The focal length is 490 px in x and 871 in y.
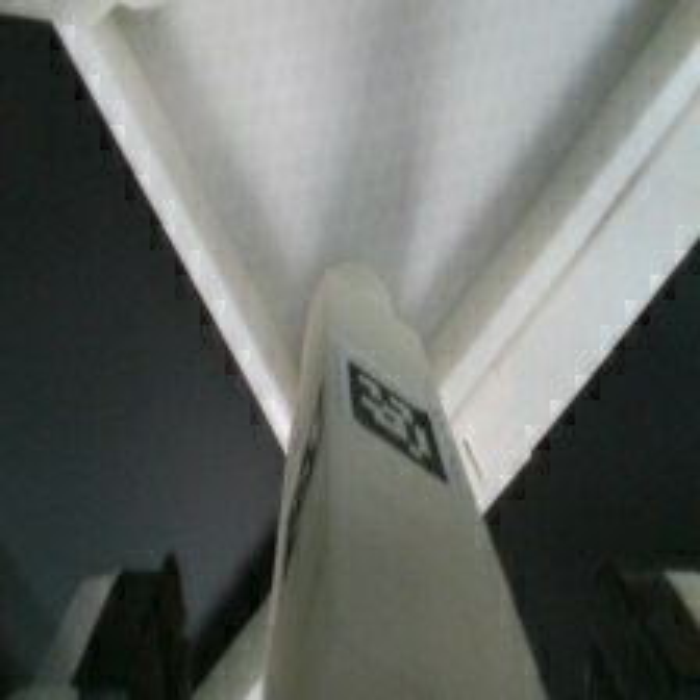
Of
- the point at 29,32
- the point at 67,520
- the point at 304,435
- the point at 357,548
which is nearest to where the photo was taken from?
the point at 357,548

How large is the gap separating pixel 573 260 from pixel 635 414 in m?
0.066

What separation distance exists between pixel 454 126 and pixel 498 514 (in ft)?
0.286

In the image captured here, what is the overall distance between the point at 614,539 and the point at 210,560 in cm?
16.1

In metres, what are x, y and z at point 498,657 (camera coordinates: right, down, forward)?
(0.018, 0.023, 0.064)

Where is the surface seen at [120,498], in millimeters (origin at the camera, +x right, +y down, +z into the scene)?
(-88, 33, 186)

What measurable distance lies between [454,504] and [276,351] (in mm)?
91

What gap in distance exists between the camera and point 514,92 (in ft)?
0.553

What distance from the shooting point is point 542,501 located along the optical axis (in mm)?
196

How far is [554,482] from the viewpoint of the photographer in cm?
19.5

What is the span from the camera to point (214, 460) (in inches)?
7.31

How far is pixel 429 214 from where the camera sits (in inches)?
6.84

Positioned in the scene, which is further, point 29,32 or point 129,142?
point 29,32

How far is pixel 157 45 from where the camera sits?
16.0 cm

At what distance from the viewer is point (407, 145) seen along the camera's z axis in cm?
17.0

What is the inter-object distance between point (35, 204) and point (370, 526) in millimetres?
153

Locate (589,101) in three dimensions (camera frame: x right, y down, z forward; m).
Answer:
(0.080, -0.047, 0.170)

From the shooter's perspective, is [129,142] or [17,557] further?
[17,557]

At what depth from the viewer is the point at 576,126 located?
0.172 meters

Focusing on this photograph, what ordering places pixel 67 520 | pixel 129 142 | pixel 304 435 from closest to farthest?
pixel 304 435
pixel 129 142
pixel 67 520

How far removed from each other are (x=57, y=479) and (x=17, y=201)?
0.190 ft

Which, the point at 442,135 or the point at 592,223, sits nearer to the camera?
the point at 592,223

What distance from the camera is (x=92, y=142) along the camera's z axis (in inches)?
6.50
